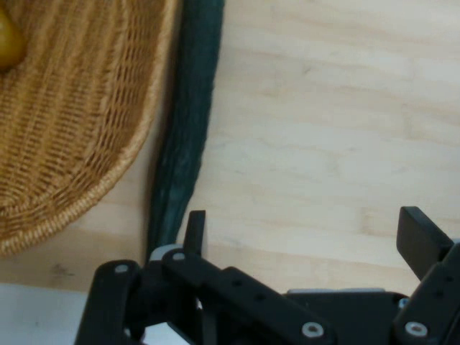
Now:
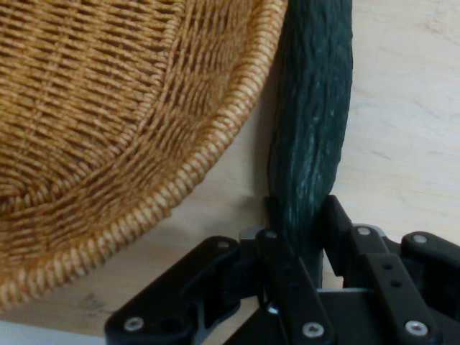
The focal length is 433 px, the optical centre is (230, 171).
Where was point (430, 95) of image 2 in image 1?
[269, 135]
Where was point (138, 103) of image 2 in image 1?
[84, 148]
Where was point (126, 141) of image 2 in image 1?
[77, 171]
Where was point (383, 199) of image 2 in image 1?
[239, 198]
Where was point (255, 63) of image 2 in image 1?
[140, 124]
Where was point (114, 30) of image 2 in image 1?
[68, 105]
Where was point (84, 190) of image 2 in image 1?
[51, 201]
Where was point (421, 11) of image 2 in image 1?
[263, 83]
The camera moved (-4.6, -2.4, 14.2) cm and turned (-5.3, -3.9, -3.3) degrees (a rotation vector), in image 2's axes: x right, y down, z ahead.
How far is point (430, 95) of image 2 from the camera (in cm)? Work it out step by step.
In image 1: (269, 135)
Lens distortion: small
With the camera's turn undone = (269, 135) rotated by (5.3, 3.9, 3.3) degrees = (303, 97)
Disparity in x = 303 - 430 = -127 px
Pixels from centre = 303 - 230 = 73 px
Depth = (focal length * move right - pixels from centre * move ahead) / disparity = (433 * (-4.6) - 73 * 14.2) / (-127) = (-1991.8 - 1036.6) / (-127) = -3028.4 / (-127) = 23.8 cm
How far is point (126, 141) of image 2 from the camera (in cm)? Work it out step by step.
In image 1: (77, 171)
Lens distortion: small
With the camera's turn undone = (77, 171) rotated by (5.3, 3.9, 3.3) degrees = (110, 123)
Disparity in y = 123 - 141 = -18 px
Pixels from centre = 123 - 171 = -48 px
Depth = (focal length * move down - pixels from centre * move ahead) / disparity = (433 * (-2.4) - (-48) * 14.2) / (-18) = (-1039.2 - (-681.6)) / (-18) = -357.6 / (-18) = 19.9 cm
